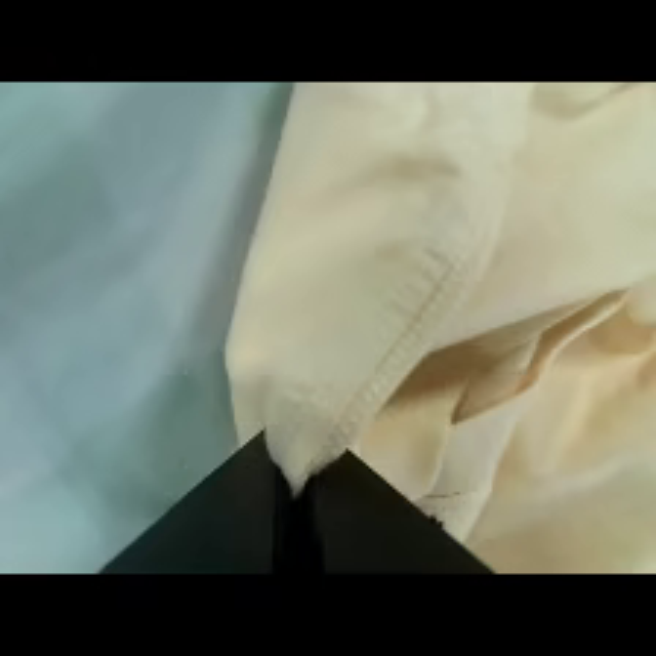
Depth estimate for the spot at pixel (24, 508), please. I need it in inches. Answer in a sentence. The spot at pixel (24, 508) sits 6.3 inches from the camera.
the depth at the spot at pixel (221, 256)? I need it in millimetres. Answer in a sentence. The spot at pixel (221, 256) lies at roughly 174 millimetres from the camera.
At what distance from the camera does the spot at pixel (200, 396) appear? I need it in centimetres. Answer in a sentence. The spot at pixel (200, 396) sits 17.7 centimetres from the camera.
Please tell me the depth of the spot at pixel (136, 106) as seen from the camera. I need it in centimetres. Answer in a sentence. The camera sees the spot at pixel (136, 106) at a depth of 15.2 centimetres.
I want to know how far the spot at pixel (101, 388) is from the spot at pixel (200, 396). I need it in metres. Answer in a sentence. Measured point to point, the spot at pixel (101, 388) and the spot at pixel (200, 396) are 0.026 metres apart.
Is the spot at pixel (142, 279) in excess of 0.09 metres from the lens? yes
